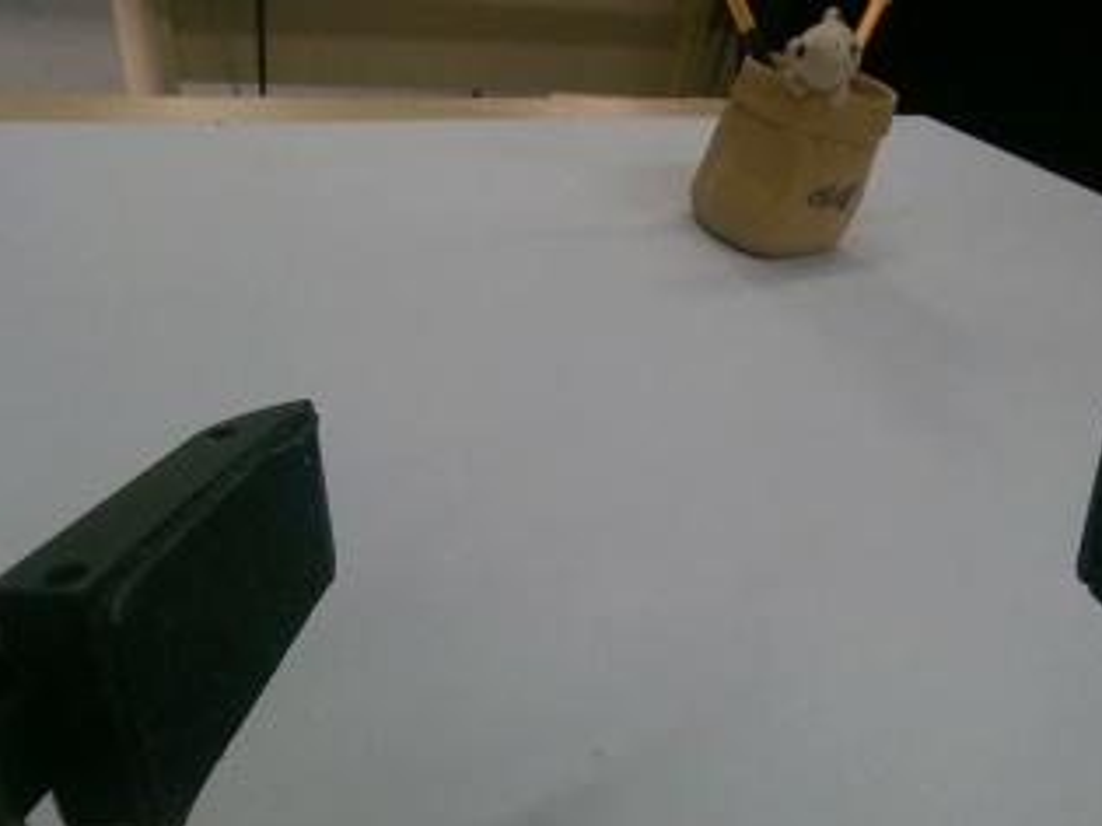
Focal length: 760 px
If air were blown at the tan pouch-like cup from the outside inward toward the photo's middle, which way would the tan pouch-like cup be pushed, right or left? left
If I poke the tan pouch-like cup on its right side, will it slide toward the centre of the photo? yes
